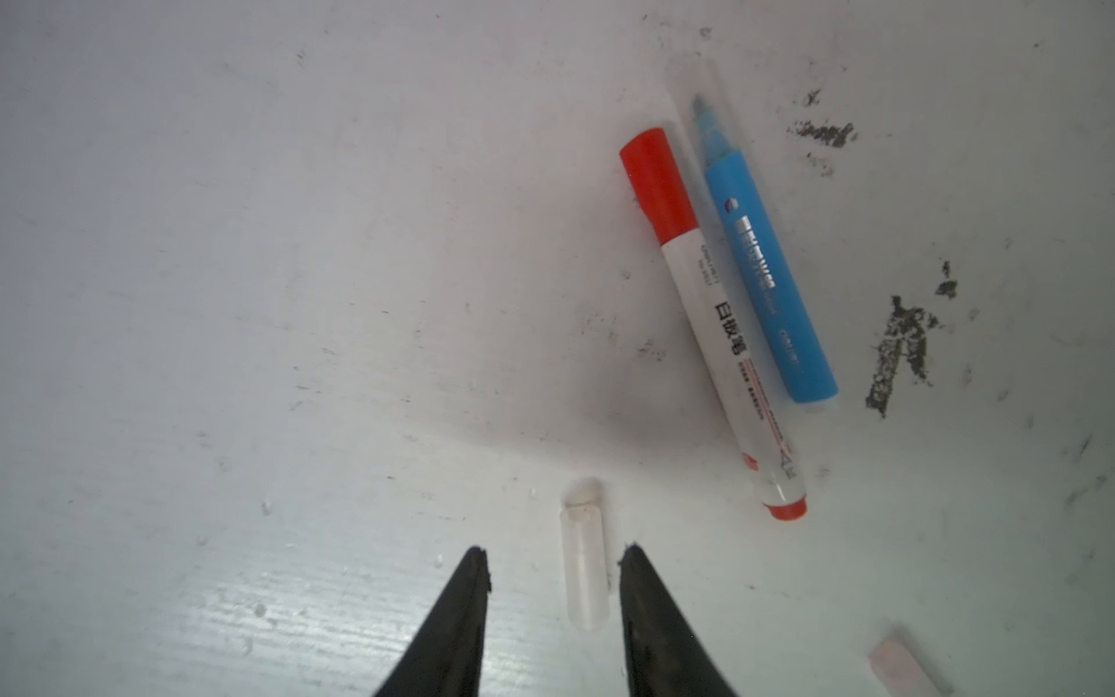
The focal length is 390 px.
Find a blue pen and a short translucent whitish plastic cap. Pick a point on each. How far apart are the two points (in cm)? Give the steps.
Blue pen: pixel (767, 271), depth ~ 14.8 cm
Short translucent whitish plastic cap: pixel (584, 561), depth ~ 14.8 cm
Gap across the image ~ 12.4 cm
Depth gap = 14.8 - 14.8 = 0.0 cm
Distance = sqrt(gap across the image**2 + depth gap**2) = sqrt(12.4**2 + 0.0**2) = 12.4 cm
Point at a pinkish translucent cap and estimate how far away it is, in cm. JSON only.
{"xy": [898, 663], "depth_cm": 15.7}
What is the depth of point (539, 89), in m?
0.156
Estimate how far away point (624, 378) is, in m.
0.154
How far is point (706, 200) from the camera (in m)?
0.160
